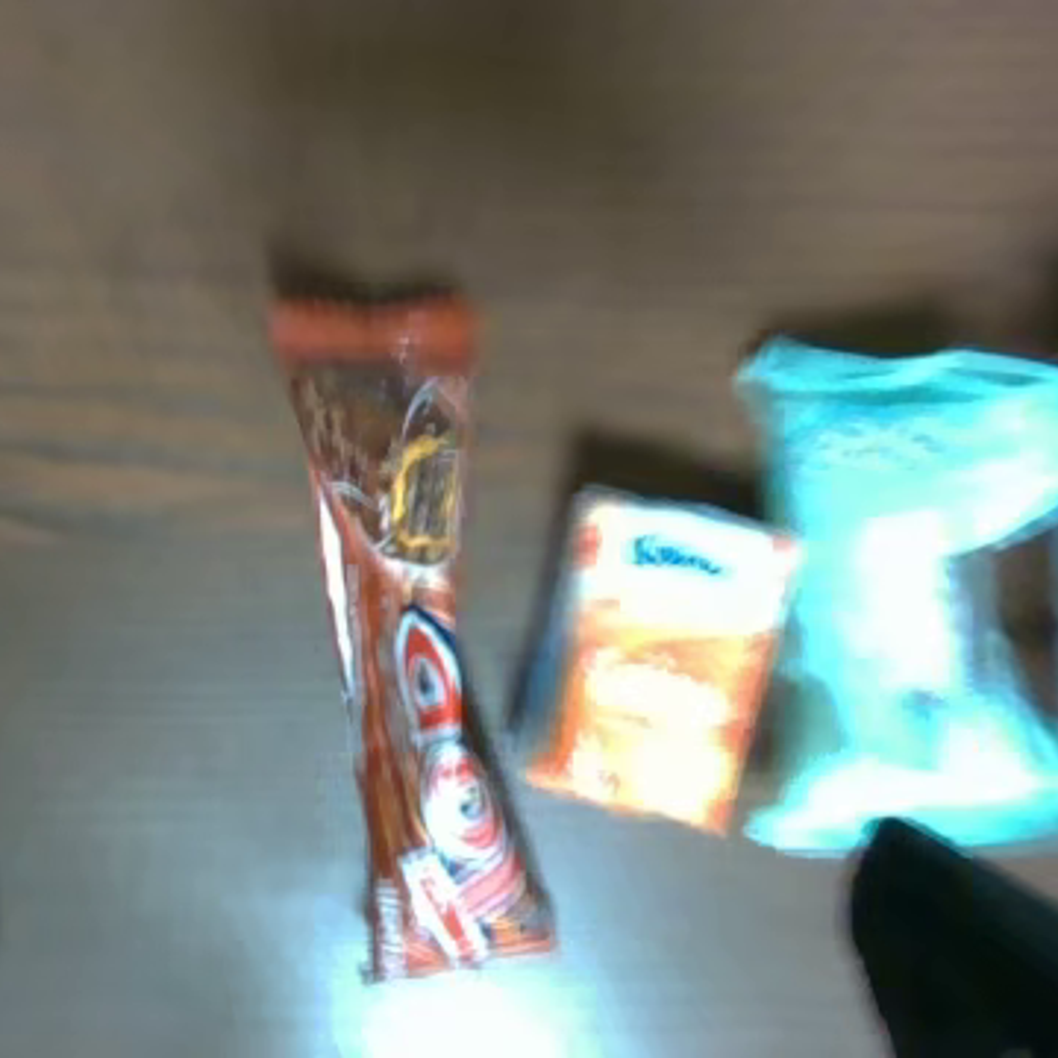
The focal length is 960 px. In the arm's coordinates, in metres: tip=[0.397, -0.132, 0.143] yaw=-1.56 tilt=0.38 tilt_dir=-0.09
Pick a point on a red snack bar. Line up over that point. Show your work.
Red snack bar: at (380, 362)
Going straight down, the gripper lands at: (389, 624)
Error right in the image ~ -0.002 m
Error up in the image ~ 0.063 m
Image right, in the arm's axes = (cos(yaw), sin(yaw)) = (cos(-1.56), sin(-1.56)) = (0.011, -1.000)
Image up, in the arm's axes = (-sin(yaw), cos(yaw)) = (1.000, 0.011)
Move = error right * image right + error up * image up = -0.002 * (0.011, -1.000) + 0.063 * (1.000, 0.011) = (0.063, 0.003) m
Target = tip + move = (0.397, -0.132) + (0.063, 0.003) = (0.460, -0.129) m
Length of the move = sqrt(0.063**2 + 0.003**2) = 0.063 m
Already lined up (within 0.02 m)? 0.063 >= 0.02, so no
